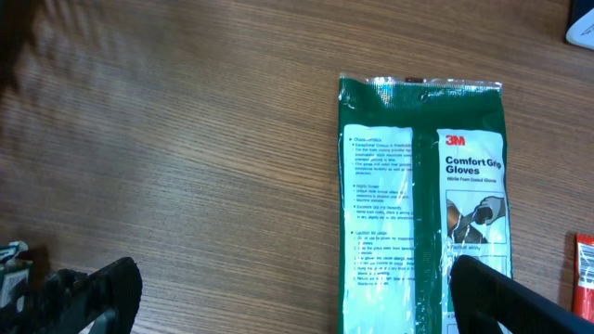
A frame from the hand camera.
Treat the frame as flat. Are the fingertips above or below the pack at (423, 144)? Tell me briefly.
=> The fingertips appear below the pack at (423, 144) in the frame.
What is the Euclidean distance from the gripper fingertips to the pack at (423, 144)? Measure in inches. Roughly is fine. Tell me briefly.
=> Around 7 in, I'd say.
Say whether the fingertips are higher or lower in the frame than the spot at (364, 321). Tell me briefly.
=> The fingertips are higher in the frame.
